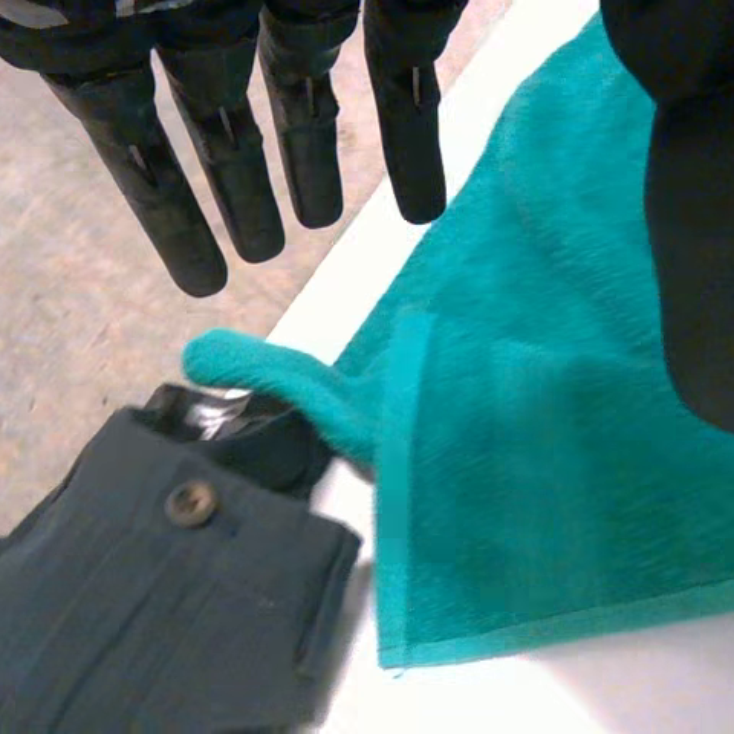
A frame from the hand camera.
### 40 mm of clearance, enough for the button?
yes

